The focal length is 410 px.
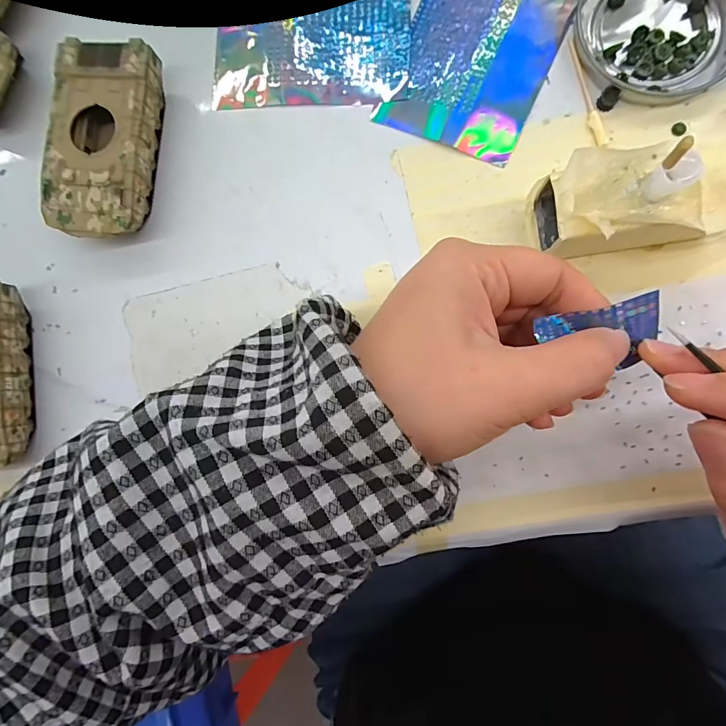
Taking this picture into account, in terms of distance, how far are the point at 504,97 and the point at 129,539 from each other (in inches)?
9.88

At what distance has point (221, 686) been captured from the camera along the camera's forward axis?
0.47 metres

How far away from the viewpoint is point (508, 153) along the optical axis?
206 mm

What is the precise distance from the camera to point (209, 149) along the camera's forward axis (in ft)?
0.74

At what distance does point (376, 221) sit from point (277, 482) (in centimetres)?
14.6

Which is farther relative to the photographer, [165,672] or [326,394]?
[165,672]

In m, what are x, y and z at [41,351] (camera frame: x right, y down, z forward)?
(-0.179, -0.006, 0.228)

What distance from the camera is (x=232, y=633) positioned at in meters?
0.14

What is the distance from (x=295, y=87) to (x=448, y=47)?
8.2 cm

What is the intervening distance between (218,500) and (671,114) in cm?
26.2

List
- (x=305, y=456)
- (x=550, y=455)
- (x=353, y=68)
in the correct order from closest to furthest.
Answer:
1. (x=305, y=456)
2. (x=550, y=455)
3. (x=353, y=68)

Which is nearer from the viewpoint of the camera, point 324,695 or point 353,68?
point 353,68

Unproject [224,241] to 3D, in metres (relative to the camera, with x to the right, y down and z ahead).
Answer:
(-0.075, -0.066, 0.222)

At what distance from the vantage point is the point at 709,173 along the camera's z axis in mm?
166

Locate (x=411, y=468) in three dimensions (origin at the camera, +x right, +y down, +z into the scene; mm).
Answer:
(13, 29, 114)

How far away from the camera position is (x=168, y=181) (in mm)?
226

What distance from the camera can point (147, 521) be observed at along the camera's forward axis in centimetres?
13.1

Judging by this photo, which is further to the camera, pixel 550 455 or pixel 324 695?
pixel 324 695

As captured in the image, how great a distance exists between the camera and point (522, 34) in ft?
0.68

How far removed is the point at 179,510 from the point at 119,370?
12.3cm

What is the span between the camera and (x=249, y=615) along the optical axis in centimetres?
13.4

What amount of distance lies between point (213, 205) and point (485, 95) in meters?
0.15

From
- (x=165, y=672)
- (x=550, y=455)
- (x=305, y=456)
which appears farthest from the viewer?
(x=550, y=455)
